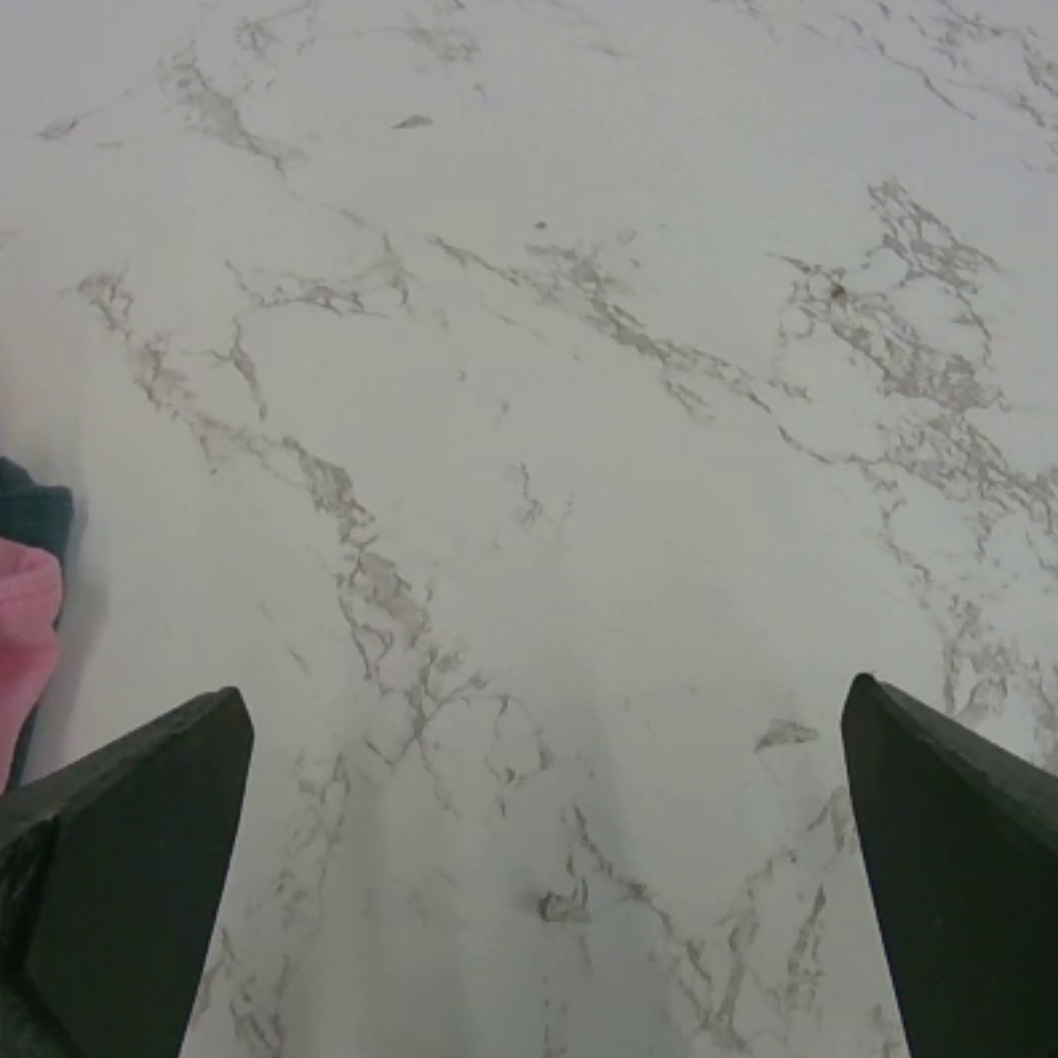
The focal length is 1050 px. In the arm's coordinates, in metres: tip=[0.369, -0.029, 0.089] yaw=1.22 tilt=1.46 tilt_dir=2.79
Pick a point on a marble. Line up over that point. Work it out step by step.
Marble: pixel (554, 354)
Where the gripper would land: (544, 881)
Offset right in the image ≈ 0.002 m
Offset up in the image ≈ 0.142 m
Image right, in the arm's axes = (cos(yaw), sin(yaw)) = (cos(1.22), sin(1.22)) = (0.344, 0.939)
Image up, in the arm's axes = (-sin(yaw), cos(yaw)) = (-0.939, 0.344)
Move = offset right × image right + offset up × image up = 0.002 × (0.344, 0.939) + 0.142 × (-0.939, 0.344) = (-0.133, 0.051) m
Goal = tip + move = (0.369, -0.029) + (-0.133, 0.051) = (0.236, 0.022) m
Distance to move = √((-0.133)² + 0.051²) = 0.142 m
Lined up to begin with (within 0.02 m)? 0.142 ≥ 0.02, so no
